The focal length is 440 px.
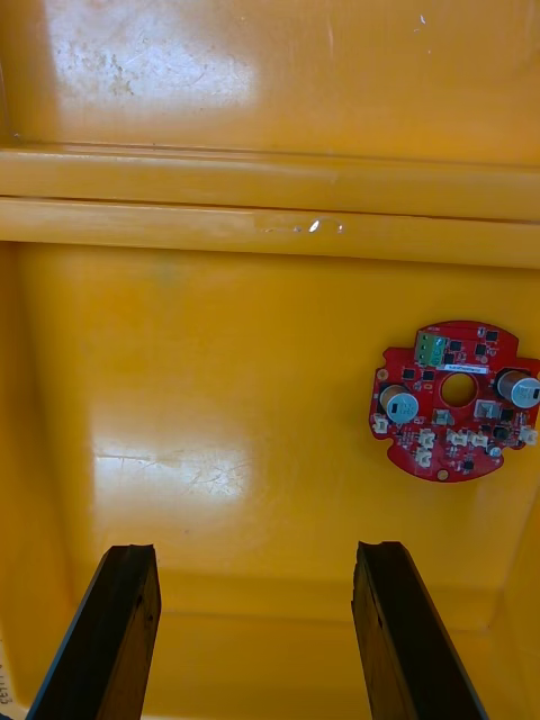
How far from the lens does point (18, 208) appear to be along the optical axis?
0.511 feet

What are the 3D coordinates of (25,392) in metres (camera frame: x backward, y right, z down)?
(-0.247, -0.132, 0.024)

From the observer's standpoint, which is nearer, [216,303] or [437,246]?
[437,246]

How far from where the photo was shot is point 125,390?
0.831ft

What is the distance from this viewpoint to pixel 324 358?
0.786 feet

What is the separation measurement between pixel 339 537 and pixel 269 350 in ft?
0.45

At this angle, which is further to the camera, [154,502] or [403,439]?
[154,502]

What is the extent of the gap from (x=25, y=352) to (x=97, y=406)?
0.05 metres

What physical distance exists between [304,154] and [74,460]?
0.22 m

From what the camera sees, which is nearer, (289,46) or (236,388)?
(289,46)

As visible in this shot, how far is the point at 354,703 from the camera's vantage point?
27.3 cm

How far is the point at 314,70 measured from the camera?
0.19 m

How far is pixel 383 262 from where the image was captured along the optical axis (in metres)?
0.22

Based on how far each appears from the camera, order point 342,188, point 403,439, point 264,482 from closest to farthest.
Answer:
point 342,188
point 403,439
point 264,482

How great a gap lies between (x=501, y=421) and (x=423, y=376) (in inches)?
2.02

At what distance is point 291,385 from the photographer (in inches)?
9.70

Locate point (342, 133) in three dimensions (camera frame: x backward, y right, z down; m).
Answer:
(-0.200, 0.038, -0.098)

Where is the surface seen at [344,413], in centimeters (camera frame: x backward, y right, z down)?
(-25.2, 4.9, 3.7)

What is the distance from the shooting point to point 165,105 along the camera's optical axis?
0.20m

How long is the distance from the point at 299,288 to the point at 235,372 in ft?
0.19

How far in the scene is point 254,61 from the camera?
0.19 metres

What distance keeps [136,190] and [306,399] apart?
0.14m

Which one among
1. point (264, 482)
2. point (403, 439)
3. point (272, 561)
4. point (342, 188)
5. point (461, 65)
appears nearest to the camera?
point (342, 188)
